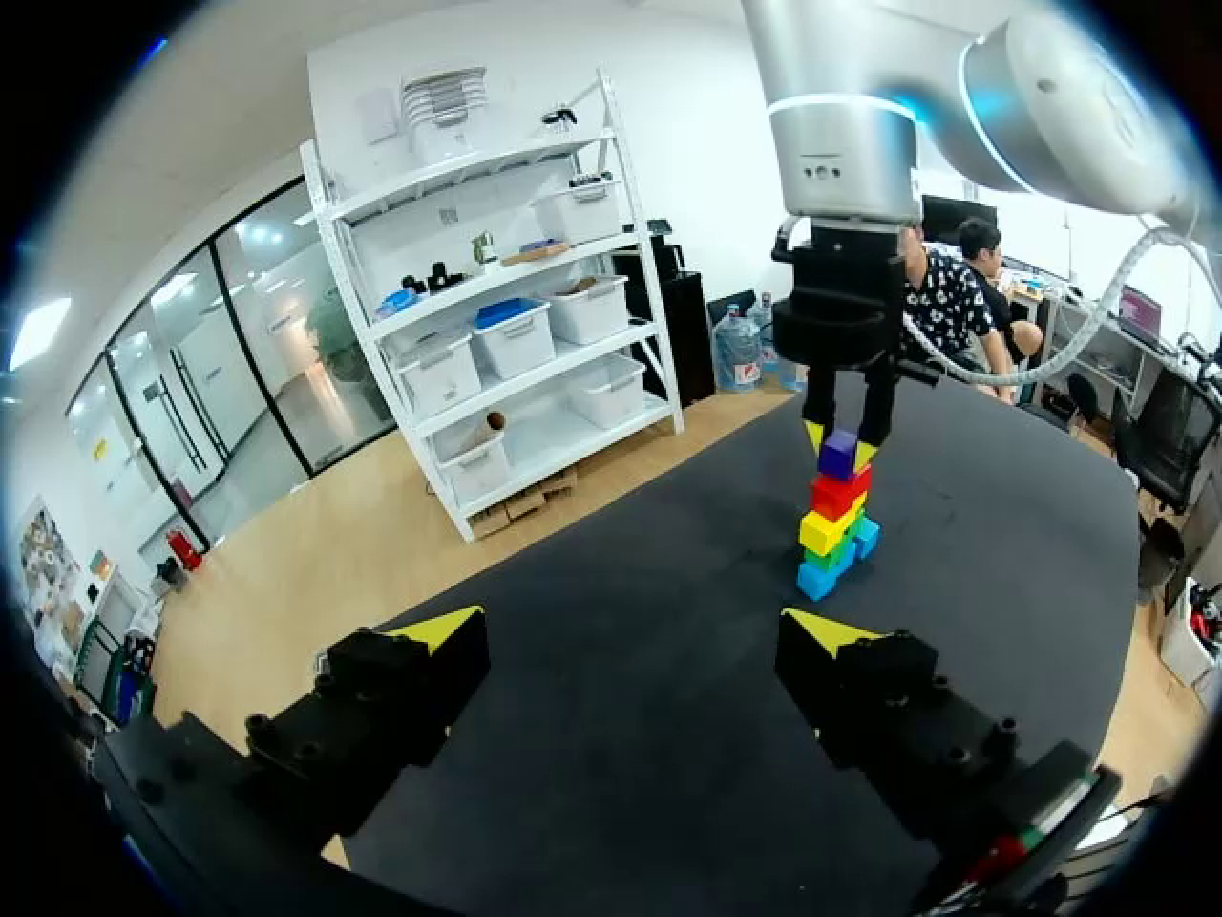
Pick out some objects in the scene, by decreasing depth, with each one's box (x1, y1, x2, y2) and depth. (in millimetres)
large water bottle: [747, 292, 779, 373]; 2010 mm
large water bottle: [714, 306, 762, 392]; 1934 mm
white metal shelf: [460, 392, 672, 518]; 1759 mm
white plastic bin: [569, 353, 645, 430]; 1690 mm
white plastic bin: [439, 432, 510, 504]; 1526 mm
white plastic bin: [546, 275, 628, 346]; 1495 mm
white metal shelf: [414, 323, 657, 437]; 1491 mm
white plastic bin: [474, 300, 556, 380]; 1380 mm
white plastic bin: [395, 332, 481, 418]; 1280 mm
white metal shelf: [365, 233, 638, 342]; 1272 mm
white plastic bin: [533, 181, 622, 245]; 1249 mm
white metal shelf: [323, 128, 615, 224]; 957 mm
blue cube: [852, 516, 880, 560]; 362 mm
yellow cube: [798, 495, 867, 556]; 316 mm
red cube: [811, 466, 873, 520]; 308 mm

